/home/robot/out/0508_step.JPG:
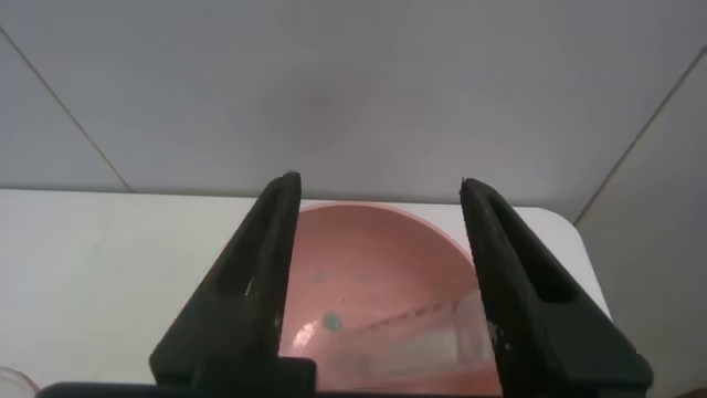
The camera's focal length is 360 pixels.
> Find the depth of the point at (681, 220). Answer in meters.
About 0.283 m
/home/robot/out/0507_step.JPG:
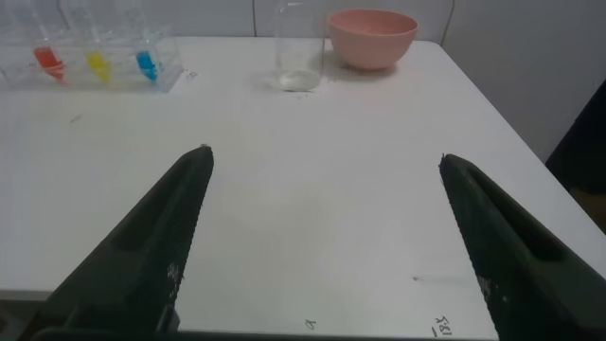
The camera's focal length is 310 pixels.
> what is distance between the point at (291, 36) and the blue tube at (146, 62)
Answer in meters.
About 0.216 m
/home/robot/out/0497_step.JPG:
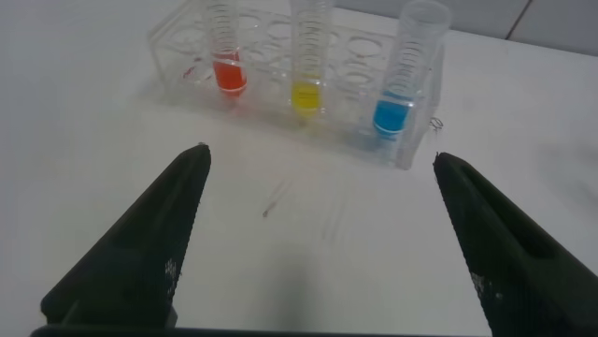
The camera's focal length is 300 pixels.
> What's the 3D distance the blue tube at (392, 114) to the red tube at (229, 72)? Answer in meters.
About 0.145 m
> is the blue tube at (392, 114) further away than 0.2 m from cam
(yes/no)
Yes
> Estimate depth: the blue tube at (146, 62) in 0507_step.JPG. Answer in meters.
About 0.447 m
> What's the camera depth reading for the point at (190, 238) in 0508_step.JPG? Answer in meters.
About 0.290 m
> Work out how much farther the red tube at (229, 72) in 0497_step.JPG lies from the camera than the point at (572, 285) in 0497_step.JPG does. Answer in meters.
About 0.201 m
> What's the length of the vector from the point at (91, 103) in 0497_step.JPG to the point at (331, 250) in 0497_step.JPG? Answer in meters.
About 0.281 m
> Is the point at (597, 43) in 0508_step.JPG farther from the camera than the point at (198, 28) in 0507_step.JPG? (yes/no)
No
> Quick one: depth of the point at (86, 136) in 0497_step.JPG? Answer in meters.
About 0.282 m
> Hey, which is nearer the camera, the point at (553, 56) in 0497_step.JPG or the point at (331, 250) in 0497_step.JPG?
The point at (331, 250) in 0497_step.JPG
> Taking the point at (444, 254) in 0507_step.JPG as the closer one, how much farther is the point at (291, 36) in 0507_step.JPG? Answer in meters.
About 0.165 m
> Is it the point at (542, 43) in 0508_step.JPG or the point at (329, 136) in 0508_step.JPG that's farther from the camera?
The point at (329, 136) in 0508_step.JPG
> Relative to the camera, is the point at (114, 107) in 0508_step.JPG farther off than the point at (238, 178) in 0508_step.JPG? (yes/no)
No
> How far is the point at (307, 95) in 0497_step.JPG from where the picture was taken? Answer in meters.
About 0.252 m
